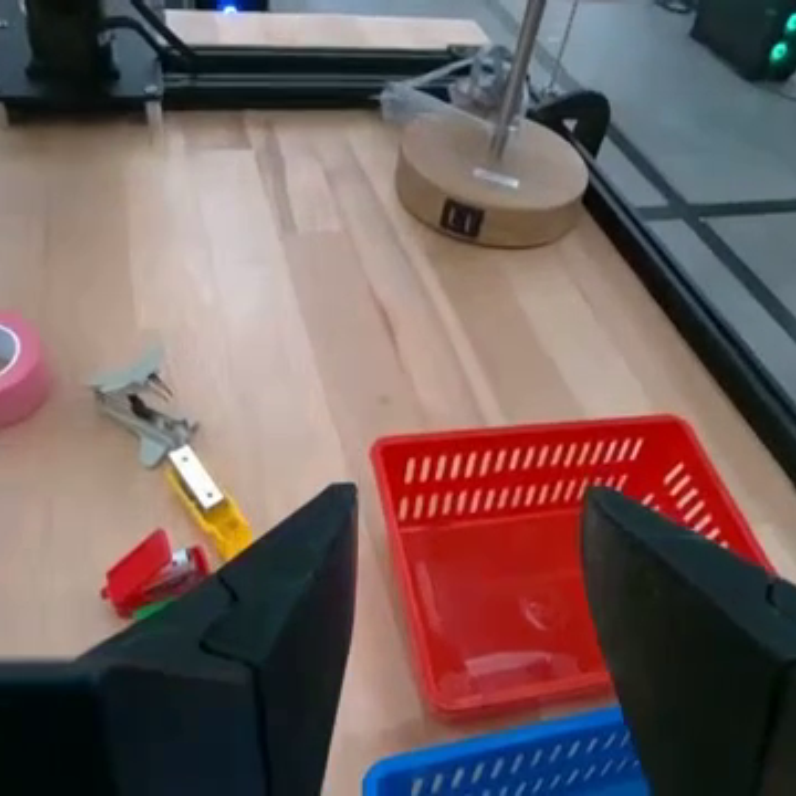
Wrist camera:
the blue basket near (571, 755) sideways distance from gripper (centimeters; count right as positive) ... 4.7
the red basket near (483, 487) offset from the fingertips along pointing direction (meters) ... 0.203
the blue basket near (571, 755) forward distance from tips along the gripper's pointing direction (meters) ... 0.092
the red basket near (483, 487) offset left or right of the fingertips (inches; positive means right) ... 1.0
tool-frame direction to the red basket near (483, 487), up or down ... down
